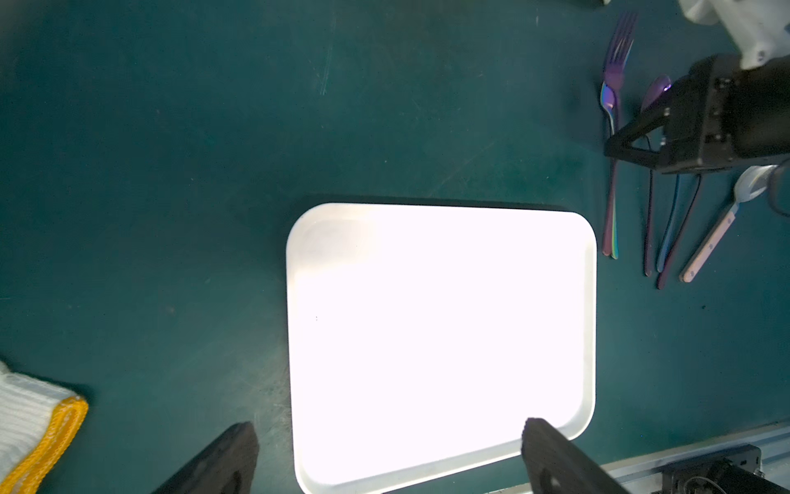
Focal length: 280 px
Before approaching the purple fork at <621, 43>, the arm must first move 0.25 m right and 0.15 m up.
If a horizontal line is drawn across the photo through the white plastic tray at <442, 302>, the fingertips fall below it.
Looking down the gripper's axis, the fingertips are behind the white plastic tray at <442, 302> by 0.15 m.
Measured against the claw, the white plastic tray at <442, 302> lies right.
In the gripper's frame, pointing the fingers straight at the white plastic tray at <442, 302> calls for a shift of 0.05 m right and 0.05 m down.
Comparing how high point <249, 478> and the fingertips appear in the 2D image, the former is lower.
